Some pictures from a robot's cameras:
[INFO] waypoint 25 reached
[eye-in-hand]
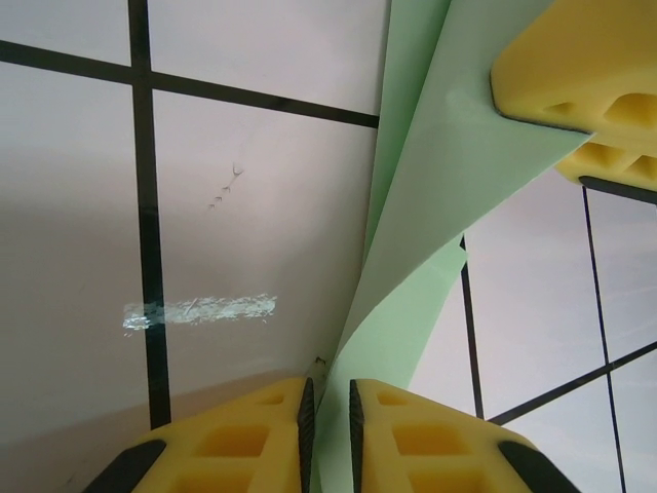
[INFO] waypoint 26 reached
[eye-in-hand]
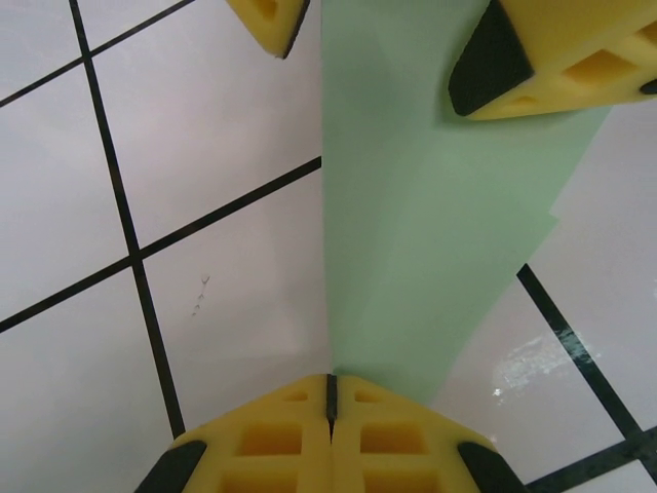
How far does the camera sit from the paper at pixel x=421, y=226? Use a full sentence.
The paper at pixel x=421, y=226 is at a depth of 4.3 in.
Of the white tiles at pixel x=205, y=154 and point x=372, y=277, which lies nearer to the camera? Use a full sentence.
Between the white tiles at pixel x=205, y=154 and point x=372, y=277, the one closer to the camera is point x=372, y=277.
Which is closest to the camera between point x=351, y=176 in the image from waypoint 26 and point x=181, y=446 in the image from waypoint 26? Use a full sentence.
Depth-wise, of point x=351, y=176 in the image from waypoint 26 and point x=181, y=446 in the image from waypoint 26, the nearer is point x=181, y=446 in the image from waypoint 26.
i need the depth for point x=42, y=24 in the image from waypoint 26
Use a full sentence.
The depth of point x=42, y=24 in the image from waypoint 26 is 7.2 in.
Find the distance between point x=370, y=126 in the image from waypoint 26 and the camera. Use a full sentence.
Point x=370, y=126 in the image from waypoint 26 has a depth from the camera of 4.8 in.
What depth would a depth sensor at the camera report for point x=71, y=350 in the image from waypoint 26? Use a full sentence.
The camera is separated from point x=71, y=350 in the image from waypoint 26 by 4.9 in.
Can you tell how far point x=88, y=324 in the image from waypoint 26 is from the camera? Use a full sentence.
The distance between the lens and point x=88, y=324 in the image from waypoint 26 is 5.0 in.
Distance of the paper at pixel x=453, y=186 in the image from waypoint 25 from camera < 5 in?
yes
